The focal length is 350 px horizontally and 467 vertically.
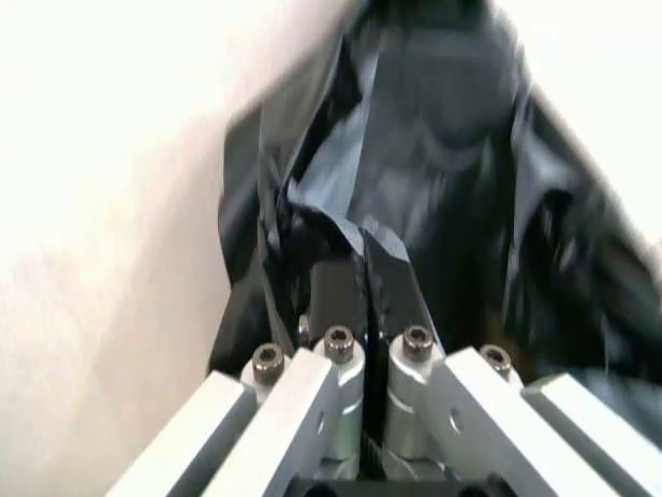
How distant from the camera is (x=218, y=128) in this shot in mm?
232

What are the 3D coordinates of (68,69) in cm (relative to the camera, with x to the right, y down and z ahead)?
(-14.6, -7.5, 18.9)

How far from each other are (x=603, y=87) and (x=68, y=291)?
1.579 ft

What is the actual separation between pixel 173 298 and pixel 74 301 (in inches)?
2.73

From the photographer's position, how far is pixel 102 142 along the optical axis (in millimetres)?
213

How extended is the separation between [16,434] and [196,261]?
0.681 ft

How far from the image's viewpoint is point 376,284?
0.363 feet

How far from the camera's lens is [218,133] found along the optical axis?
0.769ft

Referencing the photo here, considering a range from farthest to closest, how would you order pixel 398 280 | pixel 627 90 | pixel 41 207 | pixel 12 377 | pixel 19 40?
1. pixel 627 90
2. pixel 12 377
3. pixel 41 207
4. pixel 19 40
5. pixel 398 280

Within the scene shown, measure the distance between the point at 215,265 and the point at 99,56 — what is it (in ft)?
0.449

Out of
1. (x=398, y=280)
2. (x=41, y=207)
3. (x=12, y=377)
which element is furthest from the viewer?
(x=12, y=377)

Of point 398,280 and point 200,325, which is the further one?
point 200,325

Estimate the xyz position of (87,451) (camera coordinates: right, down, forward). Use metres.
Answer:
(-0.243, 0.152, 0.339)

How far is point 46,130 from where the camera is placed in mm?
200

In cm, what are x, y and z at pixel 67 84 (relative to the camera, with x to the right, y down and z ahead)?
(-14.9, -6.9, 19.2)

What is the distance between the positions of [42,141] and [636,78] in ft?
1.627

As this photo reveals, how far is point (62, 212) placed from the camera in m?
0.225

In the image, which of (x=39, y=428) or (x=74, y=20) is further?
(x=39, y=428)

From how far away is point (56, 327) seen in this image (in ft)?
0.867

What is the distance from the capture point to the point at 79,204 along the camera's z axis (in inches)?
8.89

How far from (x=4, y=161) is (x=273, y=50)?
0.546 ft

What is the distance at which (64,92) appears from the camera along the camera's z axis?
0.194 meters

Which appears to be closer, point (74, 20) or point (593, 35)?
point (74, 20)
